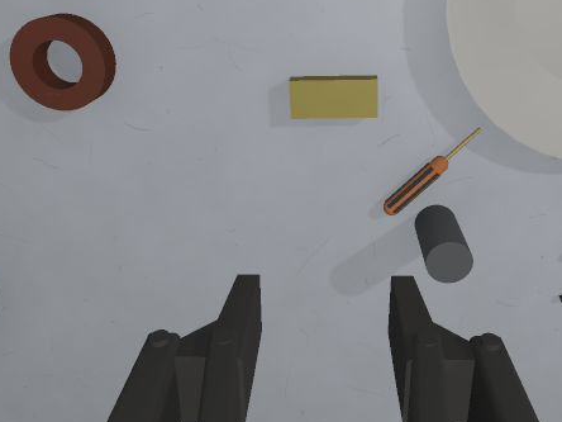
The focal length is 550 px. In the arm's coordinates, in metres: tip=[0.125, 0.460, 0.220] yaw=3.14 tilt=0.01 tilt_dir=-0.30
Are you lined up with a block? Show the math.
Block: at (333, 96)
Where the gripper would land: (331, 108)
Gap right in the image ≈ 0.001 m
Gap up in the image ≈ 0.008 m
Image right, in the arm's axes = (cos(yaw), sin(yaw)) = (cos(3.14), sin(3.14)) = (-1.000, 0.002)
Image up, in the arm's axes = (-sin(yaw), cos(yaw)) = (-0.002, -1.000)
Move = gap right × image right + gap up × image up = 0.001 × (-1.000, 0.002) + 0.008 × (-0.002, -1.000) = (-0.001, -0.008) m
Target = tip + move = (0.125, 0.460) + (-0.001, -0.008) = (0.124, 0.452) m
Length of the move = √((-0.001)² + (-0.008)²) = 0.008 m
Lined up (within 0.02 m)? 0.008 < 0.02, so yes
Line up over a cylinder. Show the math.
Cylinder: at (443, 245)
Where the gripper would land: (331, 108)
Gap right in the image ≈ 0.073 m
Gap up in the image ≈ -0.079 m
Image right, in the arm's axes = (cos(yaw), sin(yaw)) = (cos(3.14), sin(3.14)) = (-1.000, 0.002)
Image up, in the arm's axes = (-sin(yaw), cos(yaw)) = (-0.002, -1.000)
Move = gap right × image right + gap up × image up = 0.073 × (-1.000, 0.002) + (-0.079) × (-0.002, -1.000) = (-0.073, 0.079) m
Target = tip + move = (0.125, 0.460) + (-0.073, 0.079) = (0.052, 0.539) m
Length of the move = √((-0.073)² + 0.079²) = 0.108 m
Lined up before moving (within 0.02 m)? 0.108 ≥ 0.02, so no
